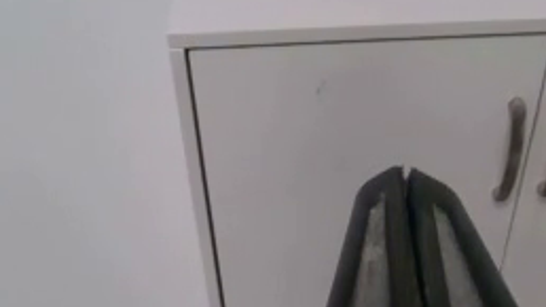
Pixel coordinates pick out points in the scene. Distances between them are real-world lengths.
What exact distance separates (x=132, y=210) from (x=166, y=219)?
40mm

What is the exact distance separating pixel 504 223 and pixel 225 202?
0.716 ft

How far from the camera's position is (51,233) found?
0.856 meters

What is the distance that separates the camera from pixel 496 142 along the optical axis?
0.476 metres

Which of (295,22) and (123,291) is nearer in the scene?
(295,22)

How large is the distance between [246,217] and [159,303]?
1.640 feet

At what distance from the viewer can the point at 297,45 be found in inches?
16.41

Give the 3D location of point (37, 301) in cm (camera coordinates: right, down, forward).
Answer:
(-30.5, 19.5, 92.5)

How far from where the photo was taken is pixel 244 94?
0.431 m

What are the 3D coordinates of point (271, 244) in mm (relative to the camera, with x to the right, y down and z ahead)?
(0, 67, 508)

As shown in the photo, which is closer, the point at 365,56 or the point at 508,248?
the point at 365,56

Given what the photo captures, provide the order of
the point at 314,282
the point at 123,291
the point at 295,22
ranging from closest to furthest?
the point at 295,22 < the point at 314,282 < the point at 123,291

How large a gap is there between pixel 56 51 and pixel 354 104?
0.386 meters

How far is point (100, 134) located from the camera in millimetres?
777

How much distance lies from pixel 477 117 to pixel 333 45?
11.7 centimetres

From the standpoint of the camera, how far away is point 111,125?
2.528 ft

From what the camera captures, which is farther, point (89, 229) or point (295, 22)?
point (89, 229)

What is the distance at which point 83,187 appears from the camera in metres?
0.816

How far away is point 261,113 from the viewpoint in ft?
1.444

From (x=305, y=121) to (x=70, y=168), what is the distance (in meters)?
0.428

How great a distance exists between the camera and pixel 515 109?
0.453 m

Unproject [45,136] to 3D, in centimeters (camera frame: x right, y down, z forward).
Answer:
(-24.0, -1.6, 77.4)

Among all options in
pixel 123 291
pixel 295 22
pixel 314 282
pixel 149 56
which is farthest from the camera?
pixel 123 291
